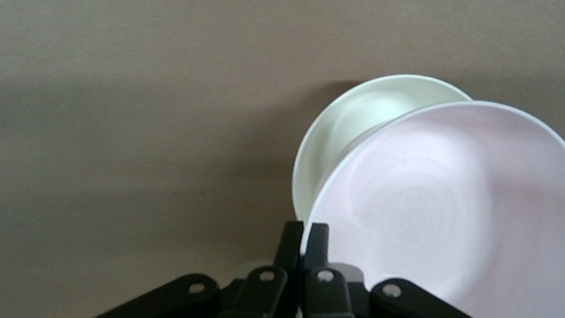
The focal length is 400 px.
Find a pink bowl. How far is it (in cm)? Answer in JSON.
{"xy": [463, 220], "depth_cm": 17.5}
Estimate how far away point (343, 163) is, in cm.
14.4
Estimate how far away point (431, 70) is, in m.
0.258
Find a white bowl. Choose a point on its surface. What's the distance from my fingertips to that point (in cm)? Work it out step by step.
Where the fingertips would meet: at (306, 262), depth ≈ 16.4 cm
White bowl: at (359, 122), depth ≈ 23.5 cm
Ahead = object depth - fingertip depth = 23.5 - 16.4 = 7.1 cm
Right of the fingertips ≈ 2.7 cm
Down from the fingertips ≈ -5.5 cm
Straight-line distance = sqrt(ahead^2 + right^2 + down^2) = sqrt(7.1^2 + 2.7^2 + (-5.5)^2) = 9.4 cm
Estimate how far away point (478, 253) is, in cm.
17.3
